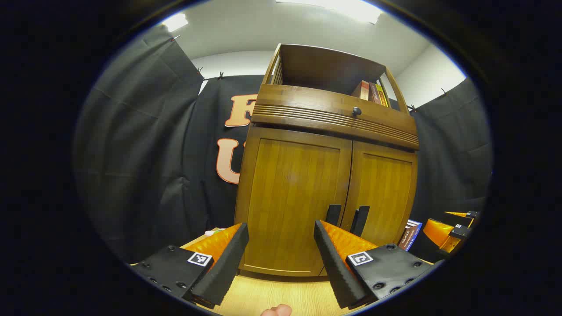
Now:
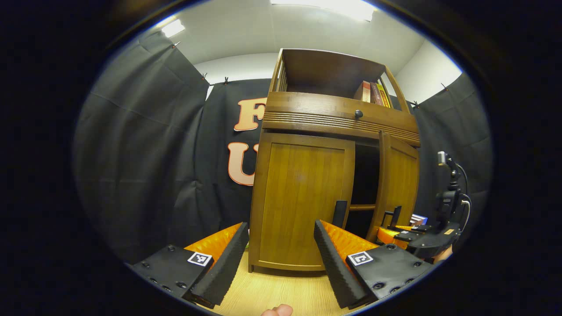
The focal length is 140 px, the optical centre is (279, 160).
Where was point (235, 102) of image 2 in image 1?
[228, 97]
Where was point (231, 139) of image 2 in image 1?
[221, 135]
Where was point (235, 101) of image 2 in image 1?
[228, 96]
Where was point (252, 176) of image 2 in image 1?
[239, 174]
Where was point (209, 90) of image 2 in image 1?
[203, 84]
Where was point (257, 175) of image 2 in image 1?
[243, 173]
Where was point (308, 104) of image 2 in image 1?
[303, 99]
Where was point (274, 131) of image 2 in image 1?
[264, 125]
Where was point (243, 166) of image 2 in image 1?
[231, 163]
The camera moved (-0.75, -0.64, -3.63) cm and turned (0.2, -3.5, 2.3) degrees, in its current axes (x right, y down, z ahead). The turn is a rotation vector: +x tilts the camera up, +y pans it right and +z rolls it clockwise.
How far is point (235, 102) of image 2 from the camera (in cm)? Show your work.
Same point in image 1: (228, 97)
Lens distortion: too large to triangulate
Estimated depth ≈ 102.2 cm
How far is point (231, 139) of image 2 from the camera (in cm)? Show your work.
Same point in image 1: (221, 135)
Lens distortion: too large to triangulate
Estimated depth ≈ 95.6 cm
